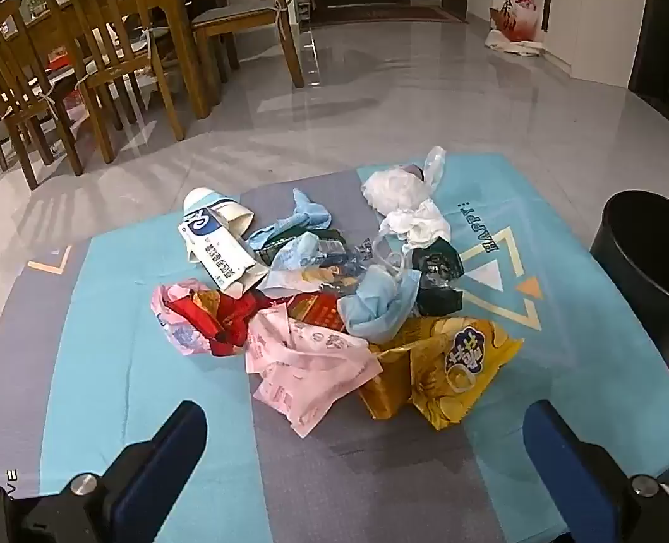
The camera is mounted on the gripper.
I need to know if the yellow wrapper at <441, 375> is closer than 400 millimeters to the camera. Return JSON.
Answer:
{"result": true}
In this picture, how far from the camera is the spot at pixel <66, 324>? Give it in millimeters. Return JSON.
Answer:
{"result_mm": 453}
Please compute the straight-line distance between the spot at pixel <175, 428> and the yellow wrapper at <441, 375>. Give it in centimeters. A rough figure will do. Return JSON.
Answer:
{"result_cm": 23}
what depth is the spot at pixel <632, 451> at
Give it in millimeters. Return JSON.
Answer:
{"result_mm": 254}
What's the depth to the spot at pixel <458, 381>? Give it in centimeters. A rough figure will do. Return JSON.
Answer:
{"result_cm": 29}
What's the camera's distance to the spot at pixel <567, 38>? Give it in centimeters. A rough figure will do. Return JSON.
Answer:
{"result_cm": 175}
